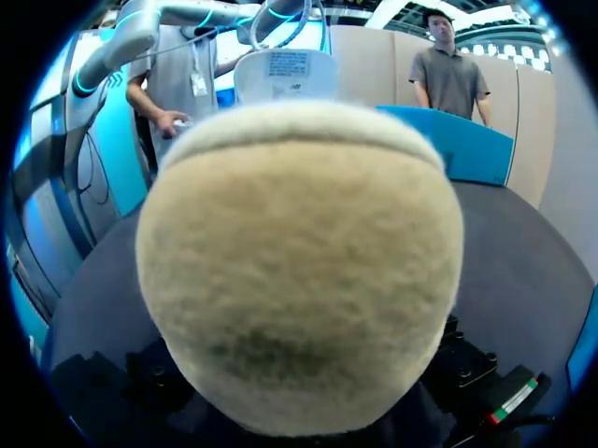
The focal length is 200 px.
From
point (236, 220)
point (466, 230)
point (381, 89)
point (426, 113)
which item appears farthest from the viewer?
point (381, 89)

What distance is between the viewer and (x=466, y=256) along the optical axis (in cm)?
15.8

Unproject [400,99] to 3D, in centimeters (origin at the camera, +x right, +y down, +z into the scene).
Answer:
(88.3, -130.8, 151.4)

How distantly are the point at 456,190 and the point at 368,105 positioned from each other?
1.763 metres

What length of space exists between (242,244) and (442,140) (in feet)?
1.341

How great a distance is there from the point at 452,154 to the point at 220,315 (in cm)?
44.2

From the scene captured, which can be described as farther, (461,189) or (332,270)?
(461,189)

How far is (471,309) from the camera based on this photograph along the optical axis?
0.358ft

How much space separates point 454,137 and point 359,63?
1.764m

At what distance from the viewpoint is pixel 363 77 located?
1431mm

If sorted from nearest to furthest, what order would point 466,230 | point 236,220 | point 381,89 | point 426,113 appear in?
point 236,220, point 466,230, point 426,113, point 381,89

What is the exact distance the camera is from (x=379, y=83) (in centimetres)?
144.6

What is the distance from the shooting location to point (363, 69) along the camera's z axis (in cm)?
137.6

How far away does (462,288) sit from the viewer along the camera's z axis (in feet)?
0.417

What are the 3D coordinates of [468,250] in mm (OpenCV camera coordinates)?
(170, 23, 164)

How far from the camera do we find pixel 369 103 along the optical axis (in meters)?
1.583

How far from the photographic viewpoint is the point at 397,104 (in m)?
1.550

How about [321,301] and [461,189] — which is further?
[461,189]

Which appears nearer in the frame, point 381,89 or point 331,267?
point 331,267

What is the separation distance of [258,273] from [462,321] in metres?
0.153

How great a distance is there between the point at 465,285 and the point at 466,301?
19mm

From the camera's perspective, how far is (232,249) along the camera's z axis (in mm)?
33

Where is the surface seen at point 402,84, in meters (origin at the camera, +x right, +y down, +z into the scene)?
(0.898, -1.451, 1.416)
